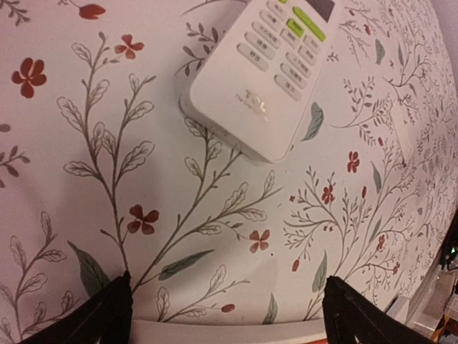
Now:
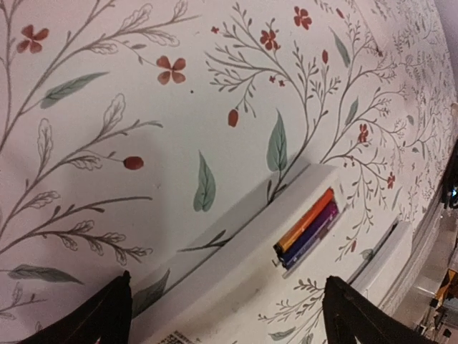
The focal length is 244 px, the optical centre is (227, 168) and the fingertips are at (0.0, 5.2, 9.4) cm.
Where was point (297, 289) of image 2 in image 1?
out of view
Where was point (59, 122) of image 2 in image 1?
[174, 288]
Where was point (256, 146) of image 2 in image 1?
[307, 279]
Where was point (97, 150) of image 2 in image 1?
[204, 304]
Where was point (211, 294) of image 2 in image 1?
out of view
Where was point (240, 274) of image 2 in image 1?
out of view
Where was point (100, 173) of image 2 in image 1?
[204, 317]
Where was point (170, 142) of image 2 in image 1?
[254, 291]
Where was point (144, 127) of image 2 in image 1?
[238, 285]
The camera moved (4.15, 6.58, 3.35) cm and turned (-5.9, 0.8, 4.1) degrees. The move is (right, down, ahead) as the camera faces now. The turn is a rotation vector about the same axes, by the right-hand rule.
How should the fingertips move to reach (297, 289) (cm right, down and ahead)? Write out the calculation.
In image 1: out of view, so can't triangulate
Estimated depth ≈ 14.8 cm
Right of the camera ≈ 4.8 cm
Down from the camera ≈ 8.2 cm
Offset = (right, down, depth) - fingertips = (4.8, 8.2, 14.8) - (0.0, 5.2, 9.4) = (4.8, 3.0, 5.4) cm
Between the fingers? no
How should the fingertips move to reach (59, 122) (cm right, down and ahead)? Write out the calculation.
In image 1: (174, 288)
Lens distortion: too large to triangulate
Estimated depth ≈ 7.7 cm
Right of the camera ≈ -6.4 cm
Down from the camera ≈ -1.8 cm
Offset = (right, down, depth) - fingertips = (-6.4, -1.8, 7.7) - (0.0, 5.2, 9.4) = (-6.4, -7.0, -1.7) cm
Between the fingers? no
